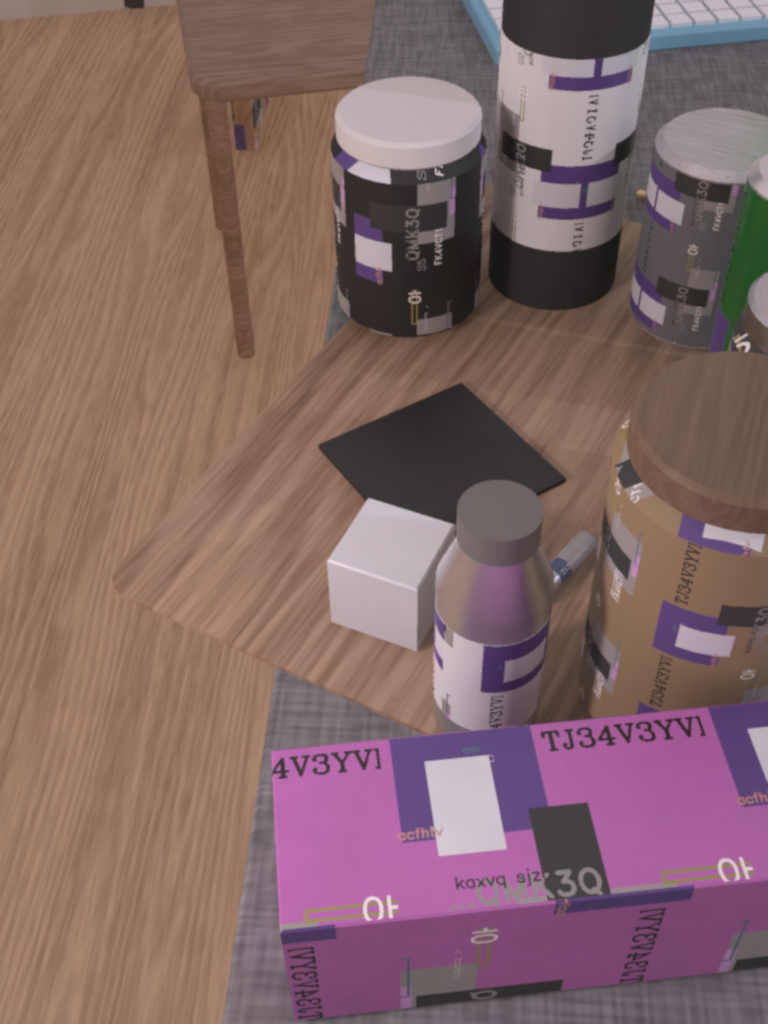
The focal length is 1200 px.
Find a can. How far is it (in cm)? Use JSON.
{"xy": [692, 221], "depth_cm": 61.1}
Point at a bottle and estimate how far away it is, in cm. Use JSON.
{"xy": [492, 611], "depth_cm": 42.5}
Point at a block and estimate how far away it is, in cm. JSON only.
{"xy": [388, 573], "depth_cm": 49.9}
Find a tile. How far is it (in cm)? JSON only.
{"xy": [437, 455], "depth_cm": 60.6}
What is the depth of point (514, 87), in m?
0.62
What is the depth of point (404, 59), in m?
0.93
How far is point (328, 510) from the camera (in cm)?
58.4
